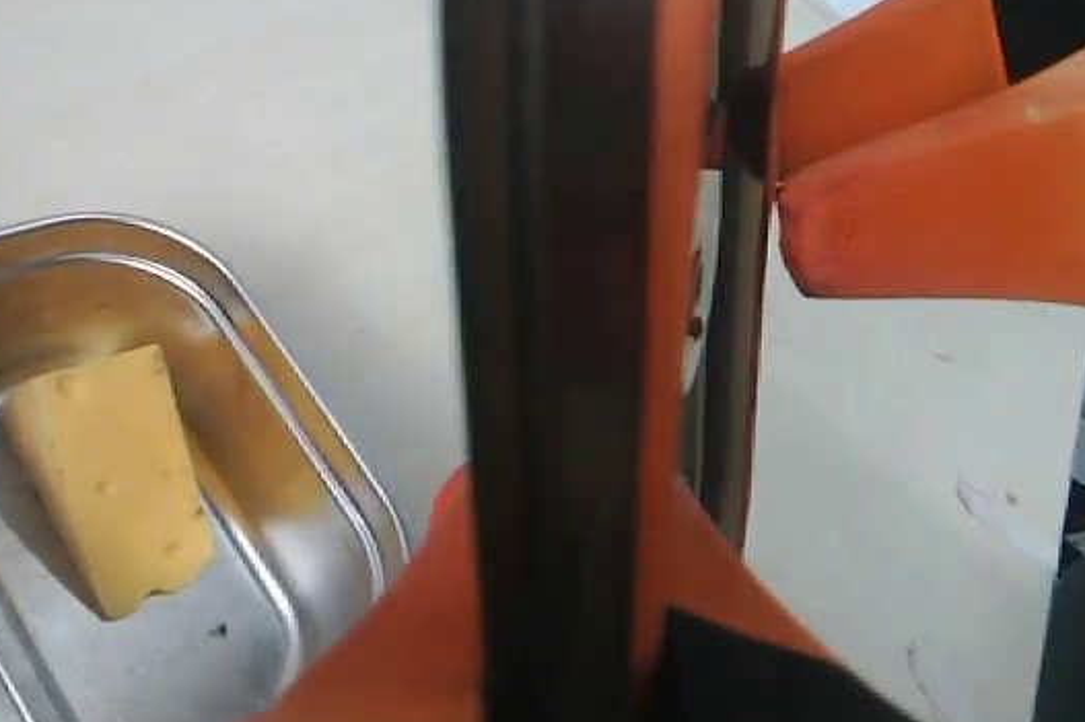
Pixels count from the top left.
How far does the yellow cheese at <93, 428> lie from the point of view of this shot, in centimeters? 25.7 cm
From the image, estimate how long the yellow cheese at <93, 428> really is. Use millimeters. 62 mm
